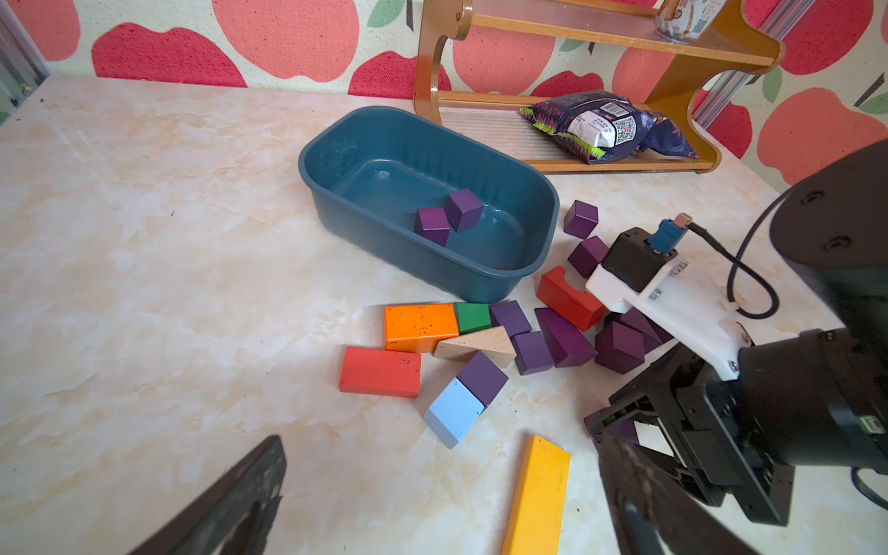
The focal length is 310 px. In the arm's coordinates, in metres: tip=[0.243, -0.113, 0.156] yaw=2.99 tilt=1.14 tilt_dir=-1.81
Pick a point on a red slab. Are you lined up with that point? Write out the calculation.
Red slab: pixel (380, 371)
Spot straight below the gripper: (399, 492)
Error right in the picture: about -0.022 m
Error up in the picture: about 0.071 m
Picture right, in the arm's axes = (cos(yaw), sin(yaw)) = (cos(2.99), sin(2.99)) = (-0.989, 0.151)
Picture up, in the arm's axes = (-sin(yaw), cos(yaw)) = (-0.151, -0.989)
Move = error right * picture right + error up * picture up = -0.022 * (-0.989, 0.151) + 0.071 * (-0.151, -0.989) = (0.011, -0.074) m
Goal = tip + move = (0.243, -0.113) + (0.011, -0.074) = (0.254, -0.187) m
Length of the move = sqrt(0.011^2 + (-0.074)^2) = 0.075 m
Lined up (within 0.02 m)? 0.075 >= 0.02, so no
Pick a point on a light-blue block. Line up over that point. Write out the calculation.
Light-blue block: pixel (454, 410)
Spot straight below the gripper: (399, 492)
Error right in the picture: about 0.032 m
Error up in the picture: about 0.043 m
Picture right, in the arm's axes = (cos(yaw), sin(yaw)) = (cos(2.99), sin(2.99)) = (-0.989, 0.151)
Picture up, in the arm's axes = (-sin(yaw), cos(yaw)) = (-0.151, -0.989)
Move = error right * picture right + error up * picture up = 0.032 * (-0.989, 0.151) + 0.043 * (-0.151, -0.989) = (-0.038, -0.038) m
Goal = tip + move = (0.243, -0.113) + (-0.038, -0.038) = (0.205, -0.151) m
Length of the move = sqrt((-0.038)^2 + (-0.038)^2) = 0.054 m
Lined up already (within 0.02 m)? 0.054 >= 0.02, so no
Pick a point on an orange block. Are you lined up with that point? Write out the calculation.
Orange block: pixel (420, 326)
Spot straight below the gripper: (399, 492)
Error right in the picture: about 0.007 m
Error up in the picture: about 0.102 m
Picture right, in the arm's axes = (cos(yaw), sin(yaw)) = (cos(2.99), sin(2.99)) = (-0.989, 0.151)
Picture up, in the arm's axes = (-sin(yaw), cos(yaw)) = (-0.151, -0.989)
Move = error right * picture right + error up * picture up = 0.007 * (-0.989, 0.151) + 0.102 * (-0.151, -0.989) = (-0.022, -0.100) m
Goal = tip + move = (0.243, -0.113) + (-0.022, -0.100) = (0.221, -0.213) m
Length of the move = sqrt((-0.022)^2 + (-0.100)^2) = 0.102 m
Lined up (within 0.02 m)? 0.102 >= 0.02, so no
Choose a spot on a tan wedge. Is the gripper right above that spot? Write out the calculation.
Tan wedge: pixel (476, 343)
Spot straight below the gripper: (399, 492)
Error right in the picture: about 0.053 m
Error up in the picture: about 0.093 m
Picture right, in the arm's axes = (cos(yaw), sin(yaw)) = (cos(2.99), sin(2.99)) = (-0.989, 0.151)
Picture up, in the arm's axes = (-sin(yaw), cos(yaw)) = (-0.151, -0.989)
Move = error right * picture right + error up * picture up = 0.053 * (-0.989, 0.151) + 0.093 * (-0.151, -0.989) = (-0.066, -0.084) m
Goal = tip + move = (0.243, -0.113) + (-0.066, -0.084) = (0.177, -0.197) m
Length of the move = sqrt((-0.066)^2 + (-0.084)^2) = 0.107 m
Lined up (within 0.02 m)? 0.107 >= 0.02, so no
